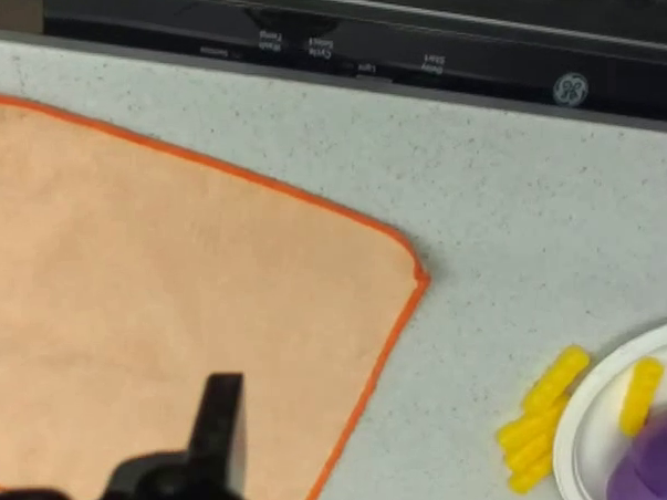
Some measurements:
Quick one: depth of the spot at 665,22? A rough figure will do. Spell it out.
one hundred thirty centimetres
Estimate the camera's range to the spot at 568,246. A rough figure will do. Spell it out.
forty-seven centimetres
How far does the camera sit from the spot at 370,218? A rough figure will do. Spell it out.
forty-seven centimetres
